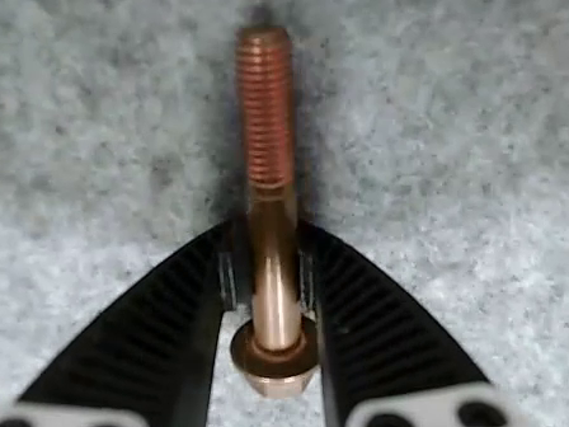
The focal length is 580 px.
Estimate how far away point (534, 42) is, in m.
0.103
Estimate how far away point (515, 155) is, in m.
0.112
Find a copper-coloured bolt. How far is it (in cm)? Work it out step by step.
Pixel: (274, 353)
Opposite edges: (274, 27), (274, 395)
Span in pixels = 395 − 27 = 368 px
Actual span ≈ 7.4 cm
Distance from the camera = focal length × actual span ÷ span in pixels = 580 × 7.4 ÷ 368 = 11.7 cm
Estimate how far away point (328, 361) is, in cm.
8.9
